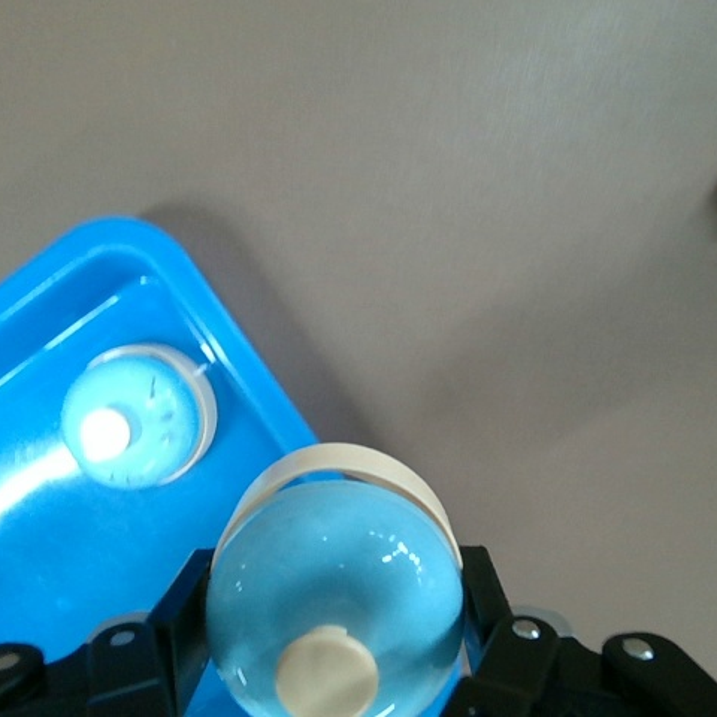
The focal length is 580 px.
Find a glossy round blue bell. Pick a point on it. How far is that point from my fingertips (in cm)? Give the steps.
Where the fingertips would meet: pixel (338, 571), depth ≈ 16.4 cm
Glossy round blue bell: pixel (335, 590), depth ≈ 11.4 cm
Forward = object depth − fingertip depth = 11.4 − 16.4 = -5.0 cm
Right of the fingertips ≈ 0.3 cm
Down from the fingertips ≈ -1.4 cm
Total distance = √(forward² + right² + down²) = √((-5.0)² + 0.3² + (-1.4)²) = 5.2 cm
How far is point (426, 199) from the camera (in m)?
0.253
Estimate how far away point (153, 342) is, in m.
0.267
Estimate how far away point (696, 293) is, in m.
0.253
